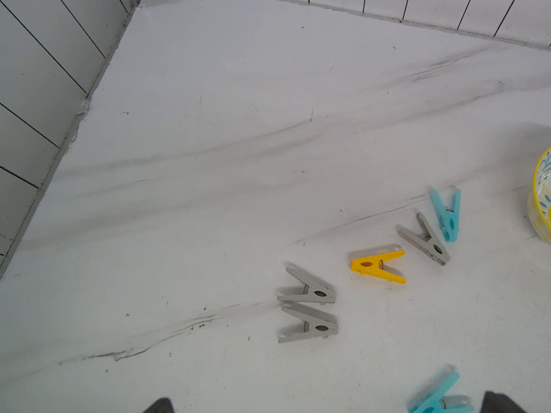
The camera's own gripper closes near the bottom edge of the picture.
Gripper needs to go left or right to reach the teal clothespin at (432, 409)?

Right

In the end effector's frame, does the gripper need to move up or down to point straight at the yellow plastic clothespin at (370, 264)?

Down

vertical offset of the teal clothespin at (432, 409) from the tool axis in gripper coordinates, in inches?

6.4 in down

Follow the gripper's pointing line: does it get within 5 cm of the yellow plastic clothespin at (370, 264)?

No

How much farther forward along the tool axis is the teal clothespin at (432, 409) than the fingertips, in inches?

4.5 in

